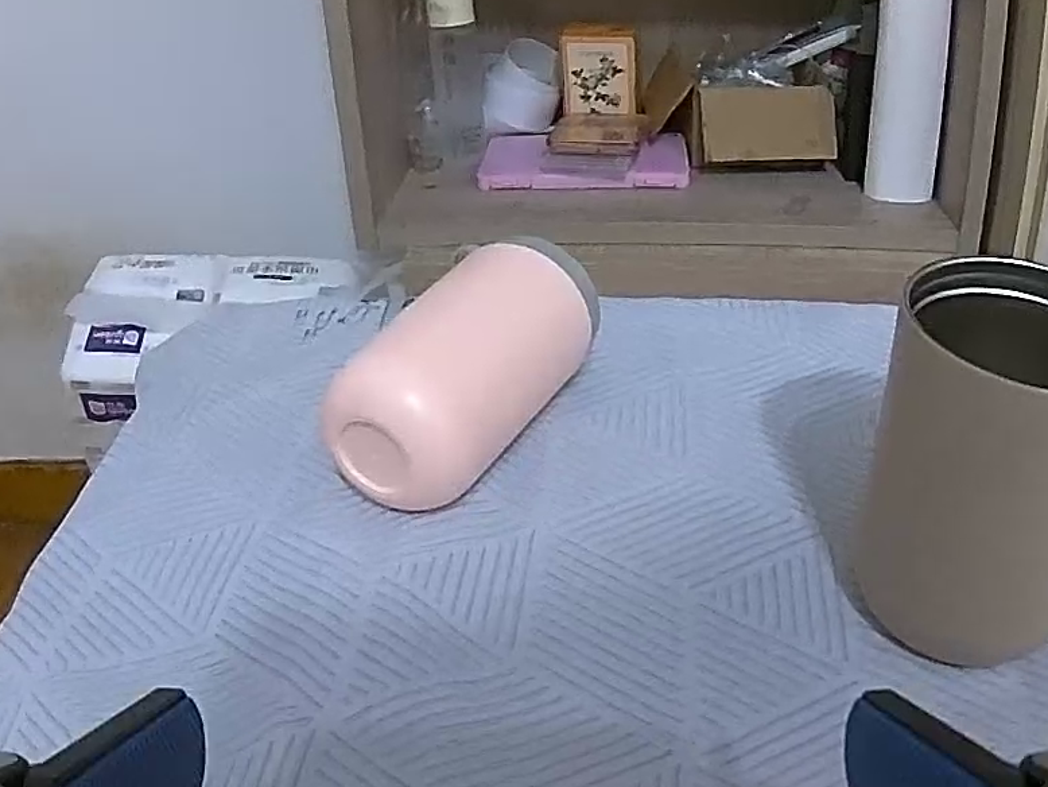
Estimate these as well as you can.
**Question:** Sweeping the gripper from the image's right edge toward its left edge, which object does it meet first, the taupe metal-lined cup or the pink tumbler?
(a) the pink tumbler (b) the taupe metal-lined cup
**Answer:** (b) the taupe metal-lined cup

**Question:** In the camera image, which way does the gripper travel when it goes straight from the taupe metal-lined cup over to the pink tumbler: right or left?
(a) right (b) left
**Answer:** (b) left

